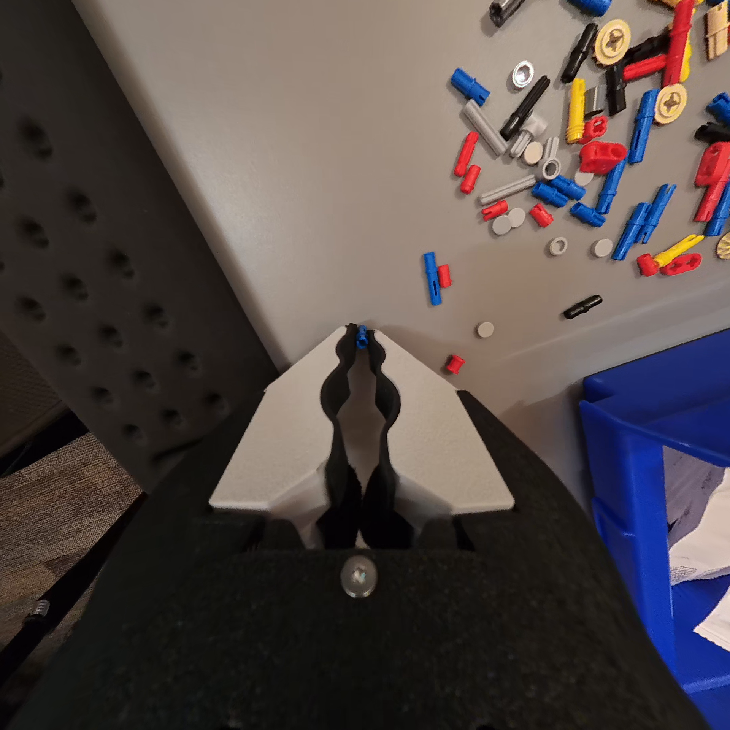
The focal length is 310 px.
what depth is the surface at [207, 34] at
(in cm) It's about 11.3 cm away.
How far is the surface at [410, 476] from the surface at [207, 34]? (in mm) Around 169 mm, point to point.
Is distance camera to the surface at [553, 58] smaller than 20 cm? Yes.
